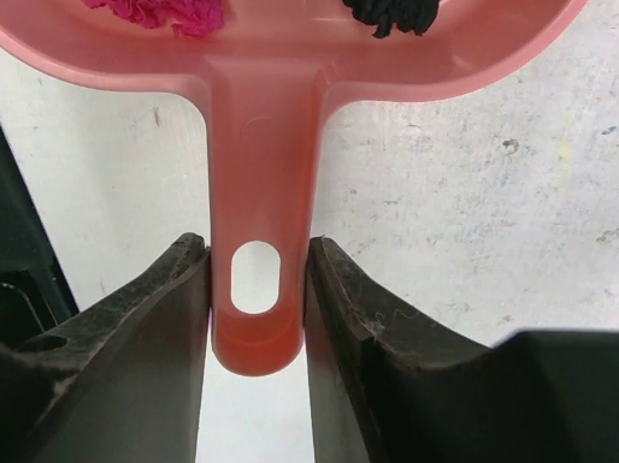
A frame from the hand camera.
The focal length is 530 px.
1. What is the longest dimension of the handle? I need it in meters. Roughly is fine.
Approximately 0.08 meters.
2. Guess how far the handle is from the lens. I need it in meters. Roughly is fine.
It's 0.12 meters away.
3. Estimate how far from the lens the pink dustpan is. I need it in meters. Roughly is fine.
Roughly 0.12 meters.
4. narrower than 0.038 meters, the handle? True or false?
True
